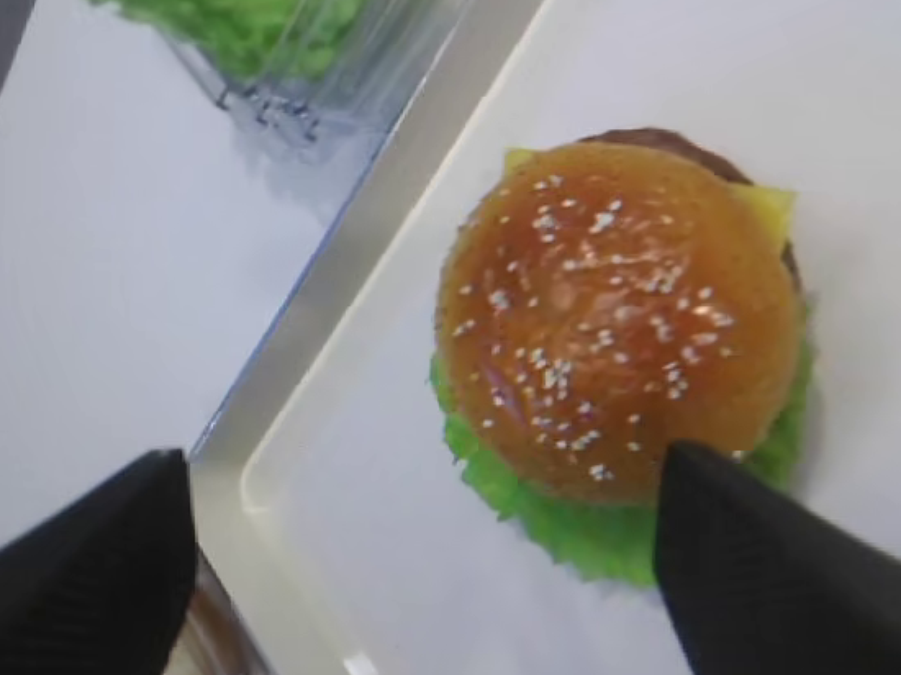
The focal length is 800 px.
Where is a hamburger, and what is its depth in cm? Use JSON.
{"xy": [621, 343], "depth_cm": 17.6}
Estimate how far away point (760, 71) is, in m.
0.23
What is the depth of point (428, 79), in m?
0.28
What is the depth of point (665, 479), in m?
0.12
